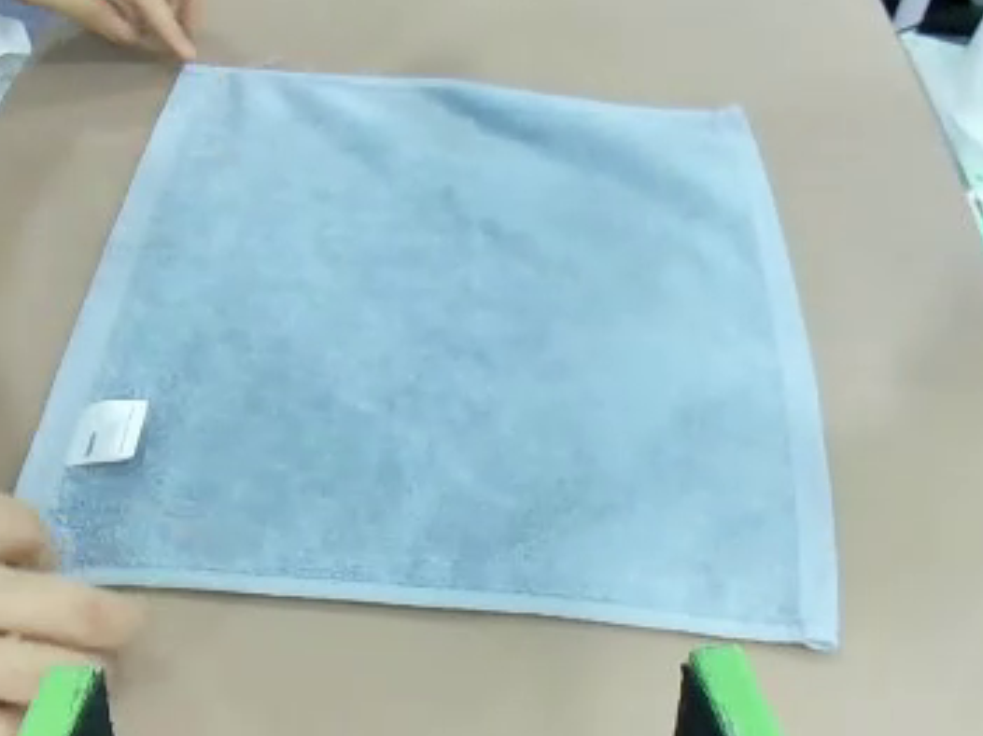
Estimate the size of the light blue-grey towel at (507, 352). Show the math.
Real size: about 35.3 cm
Endpoints: (80, 315), (811, 379)
Size in the image = sqrt((811 - 80)^2 + (379 - 315)^2) = 734 px
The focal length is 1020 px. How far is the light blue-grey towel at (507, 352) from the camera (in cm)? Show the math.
Depth = focal length * real size / size in the image = 1020 * 35.3 / 734 = 49.1 cm
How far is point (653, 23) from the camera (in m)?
0.64
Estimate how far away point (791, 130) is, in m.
0.58
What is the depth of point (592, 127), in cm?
56.8
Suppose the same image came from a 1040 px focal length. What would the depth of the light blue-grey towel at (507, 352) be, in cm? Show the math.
Depth = focal length * real size / size in the image = 1040 * 35.3 / 734 = 50.0 cm
